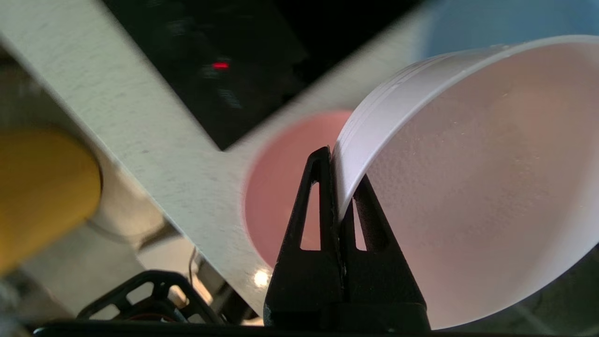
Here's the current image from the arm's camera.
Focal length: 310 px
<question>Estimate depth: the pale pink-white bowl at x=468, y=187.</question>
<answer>around 17.8 cm</answer>
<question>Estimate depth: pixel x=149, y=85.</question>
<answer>around 32.1 cm</answer>
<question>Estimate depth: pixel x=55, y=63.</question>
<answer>around 31.4 cm</answer>
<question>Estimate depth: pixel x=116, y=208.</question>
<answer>around 130.2 cm</answer>
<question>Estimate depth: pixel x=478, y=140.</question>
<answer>around 16.5 cm</answer>
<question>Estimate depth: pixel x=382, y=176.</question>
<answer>around 17.0 cm</answer>
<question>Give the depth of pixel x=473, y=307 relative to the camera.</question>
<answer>around 16.5 cm</answer>
